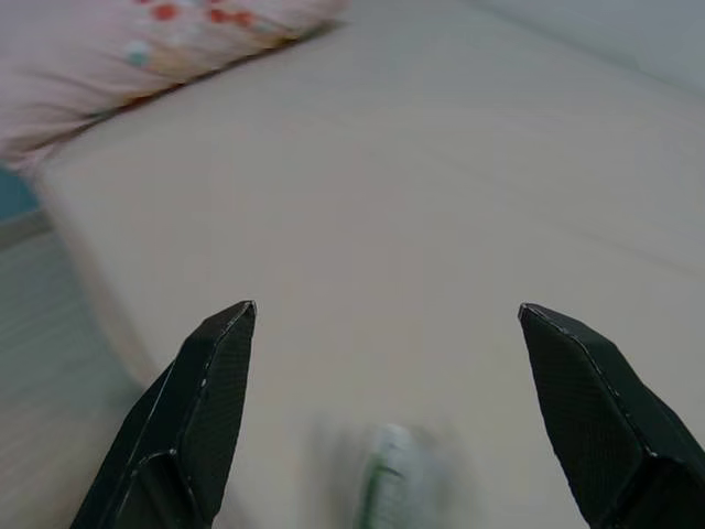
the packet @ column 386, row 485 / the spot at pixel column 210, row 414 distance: 28 cm
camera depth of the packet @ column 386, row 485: 32 cm
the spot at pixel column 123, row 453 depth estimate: 7 cm
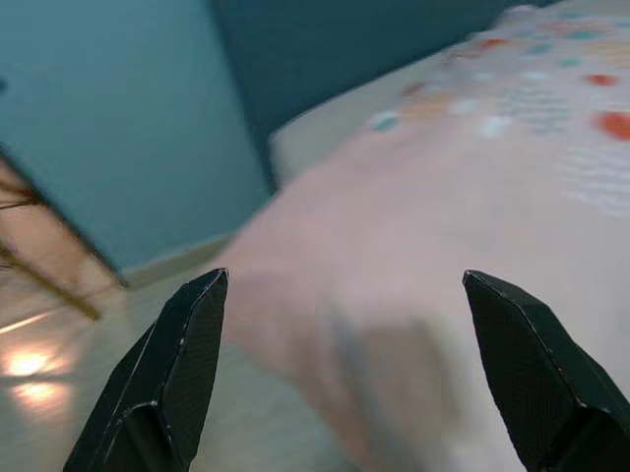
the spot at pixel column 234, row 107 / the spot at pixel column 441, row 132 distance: 56 cm
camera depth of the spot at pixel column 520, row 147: 31 cm
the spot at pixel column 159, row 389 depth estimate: 7 cm
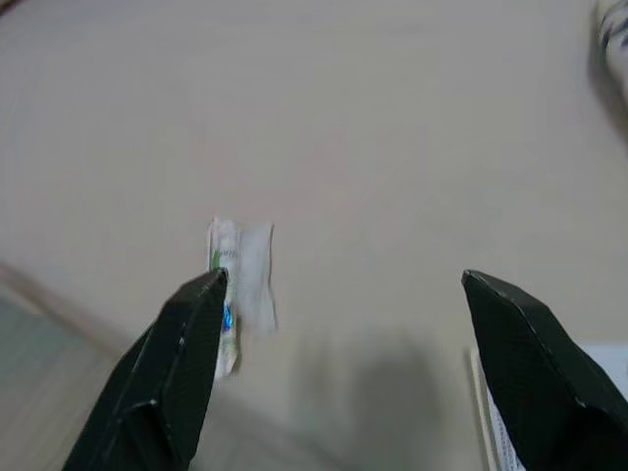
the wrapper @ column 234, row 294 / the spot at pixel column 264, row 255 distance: 5 cm
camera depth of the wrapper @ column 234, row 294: 35 cm
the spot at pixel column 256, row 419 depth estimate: 31 cm
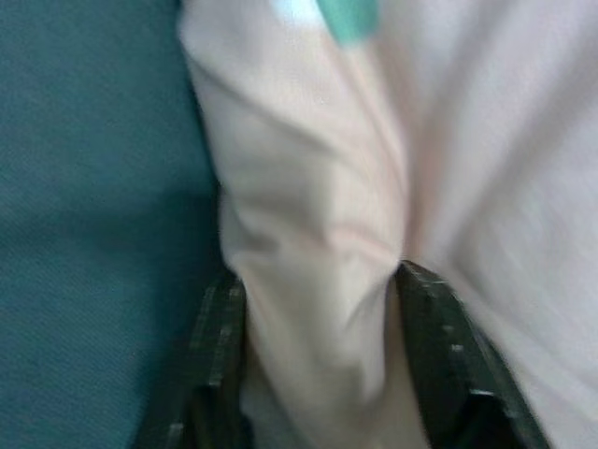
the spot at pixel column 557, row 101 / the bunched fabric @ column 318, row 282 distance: 7 cm
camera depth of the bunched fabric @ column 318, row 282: 8 cm
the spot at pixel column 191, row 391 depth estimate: 7 cm
